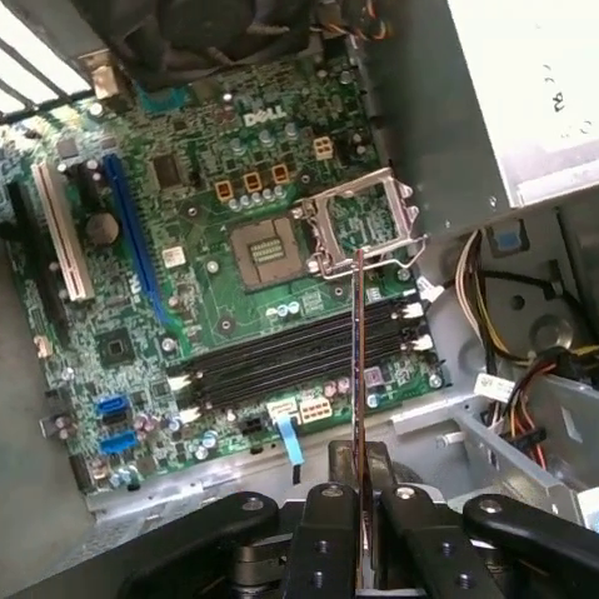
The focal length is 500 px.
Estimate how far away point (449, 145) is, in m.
0.218
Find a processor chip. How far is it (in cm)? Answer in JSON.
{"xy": [265, 245], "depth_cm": 31.7}
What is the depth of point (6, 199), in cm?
31.1
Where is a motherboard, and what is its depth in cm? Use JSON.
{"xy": [185, 295], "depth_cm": 31.7}
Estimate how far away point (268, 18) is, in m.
0.230
